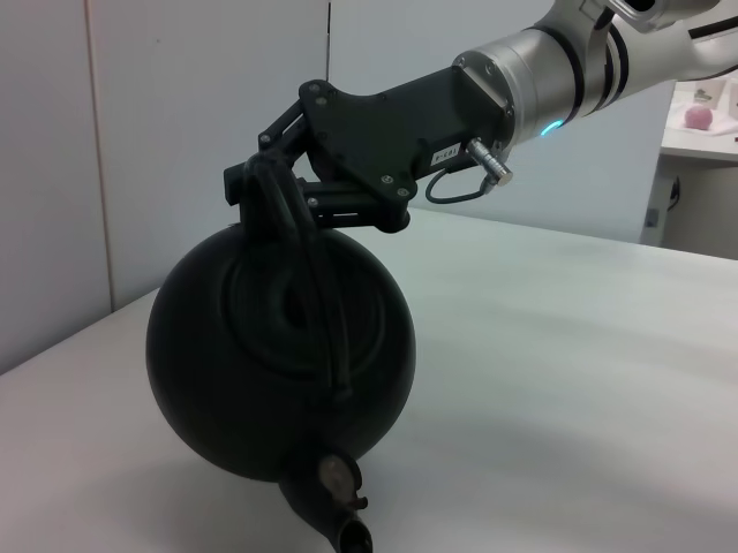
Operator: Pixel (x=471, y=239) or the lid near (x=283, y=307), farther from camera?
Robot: The farther one is pixel (x=471, y=239).
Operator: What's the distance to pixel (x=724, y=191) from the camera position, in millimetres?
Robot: 1725 mm, roughly.
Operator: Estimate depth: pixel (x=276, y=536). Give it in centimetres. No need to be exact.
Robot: That's 36 cm.
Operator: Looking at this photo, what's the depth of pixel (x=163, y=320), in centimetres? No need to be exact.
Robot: Maybe 31 cm.
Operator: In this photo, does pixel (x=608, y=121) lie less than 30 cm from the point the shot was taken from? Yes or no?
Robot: No.
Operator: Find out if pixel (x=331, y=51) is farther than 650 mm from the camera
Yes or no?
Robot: Yes.
